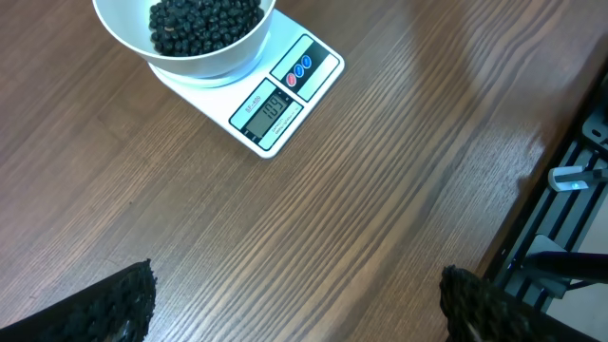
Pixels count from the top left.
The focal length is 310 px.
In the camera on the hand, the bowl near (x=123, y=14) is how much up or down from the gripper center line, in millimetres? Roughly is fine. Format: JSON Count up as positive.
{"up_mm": 79}
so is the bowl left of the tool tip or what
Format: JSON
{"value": true}
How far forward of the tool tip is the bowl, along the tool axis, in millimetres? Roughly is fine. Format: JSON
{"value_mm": 263}
